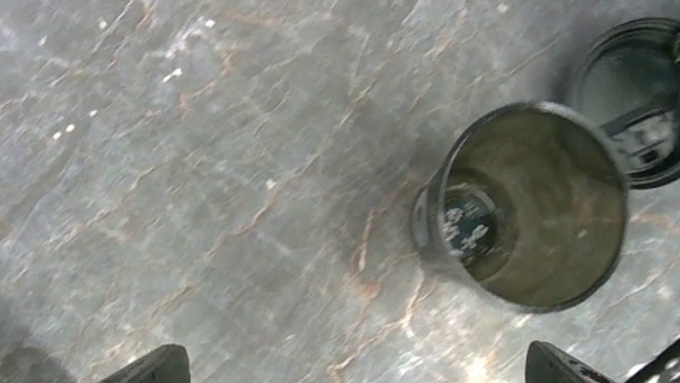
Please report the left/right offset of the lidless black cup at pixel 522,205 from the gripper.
right: 9.0 cm
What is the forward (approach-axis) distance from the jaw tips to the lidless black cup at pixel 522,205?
16.3 cm
